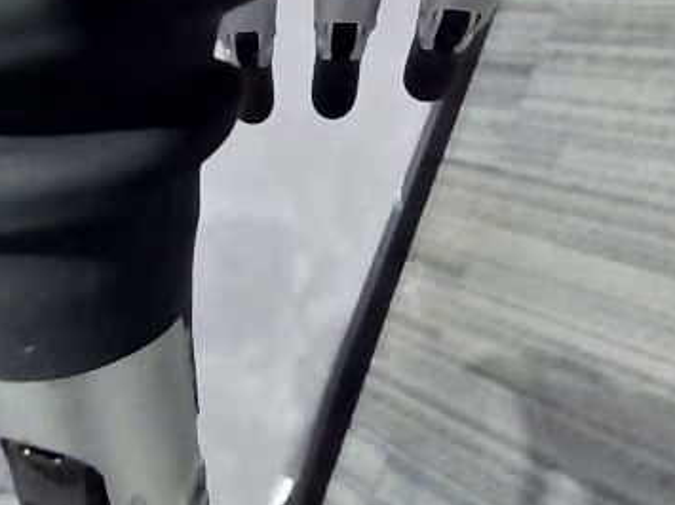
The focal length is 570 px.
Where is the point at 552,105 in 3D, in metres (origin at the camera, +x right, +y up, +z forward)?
(0.249, 0.175, 0.712)

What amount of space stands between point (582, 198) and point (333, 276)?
0.933ft

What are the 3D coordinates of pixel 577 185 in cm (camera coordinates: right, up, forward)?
(26.2, 7.7, 68.0)

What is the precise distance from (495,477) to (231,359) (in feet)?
1.048

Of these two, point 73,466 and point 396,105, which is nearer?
point 73,466

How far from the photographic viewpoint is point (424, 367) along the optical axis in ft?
2.377

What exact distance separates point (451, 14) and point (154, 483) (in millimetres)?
111

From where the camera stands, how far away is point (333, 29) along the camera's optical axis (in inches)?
5.89

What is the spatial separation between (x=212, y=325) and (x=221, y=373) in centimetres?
5.8

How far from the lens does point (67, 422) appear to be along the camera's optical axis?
2.35 inches

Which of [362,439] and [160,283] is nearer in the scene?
[160,283]

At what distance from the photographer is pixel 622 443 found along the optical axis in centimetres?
61.1

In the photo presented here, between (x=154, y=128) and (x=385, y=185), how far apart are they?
0.666 m

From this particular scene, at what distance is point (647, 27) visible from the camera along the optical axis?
67.6 cm

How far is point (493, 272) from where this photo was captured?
0.707m

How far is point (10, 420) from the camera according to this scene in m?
0.059

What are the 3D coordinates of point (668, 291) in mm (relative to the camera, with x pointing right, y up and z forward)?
(319, -36, 618)

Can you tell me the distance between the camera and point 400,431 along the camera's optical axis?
72.2cm

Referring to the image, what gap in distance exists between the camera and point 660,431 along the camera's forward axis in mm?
598

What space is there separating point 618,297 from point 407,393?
0.253 m

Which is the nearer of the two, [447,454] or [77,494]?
[77,494]
